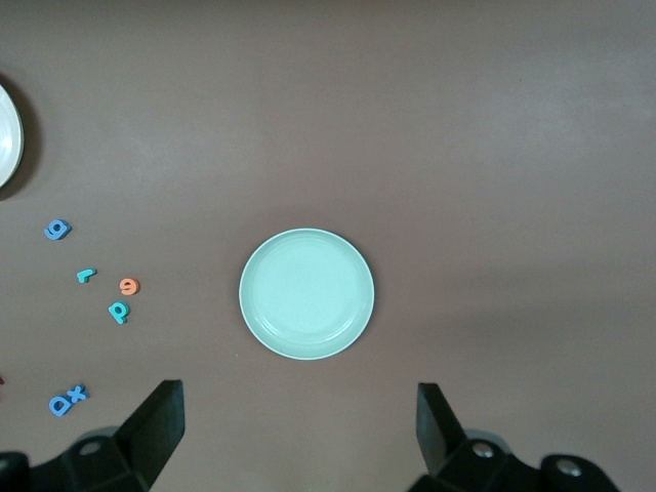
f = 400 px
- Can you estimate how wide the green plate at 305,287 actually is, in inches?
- 7.7in
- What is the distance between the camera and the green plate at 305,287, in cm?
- 60.0cm
